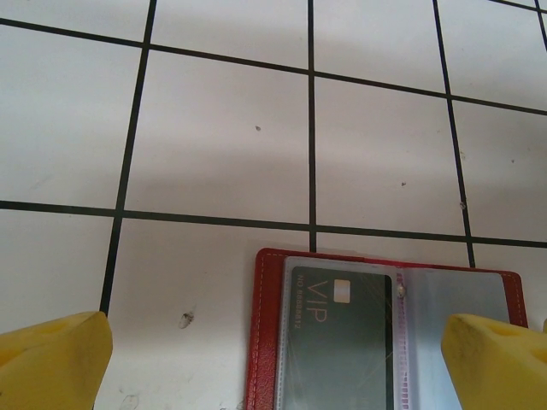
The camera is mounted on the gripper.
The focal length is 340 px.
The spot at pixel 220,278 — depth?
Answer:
Approximately 16.7 centimeters.
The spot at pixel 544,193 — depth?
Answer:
Approximately 22.6 centimeters.
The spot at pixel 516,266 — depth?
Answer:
Approximately 20.6 centimeters.
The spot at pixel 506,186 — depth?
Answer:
Approximately 22.1 centimeters.
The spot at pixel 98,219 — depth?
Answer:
Approximately 16.2 centimeters.
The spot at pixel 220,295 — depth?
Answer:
Approximately 16.5 centimeters.
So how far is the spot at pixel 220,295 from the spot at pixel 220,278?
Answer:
That's roughly 0.9 centimeters.
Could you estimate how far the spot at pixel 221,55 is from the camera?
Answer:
Roughly 20.2 centimeters from the viewpoint.
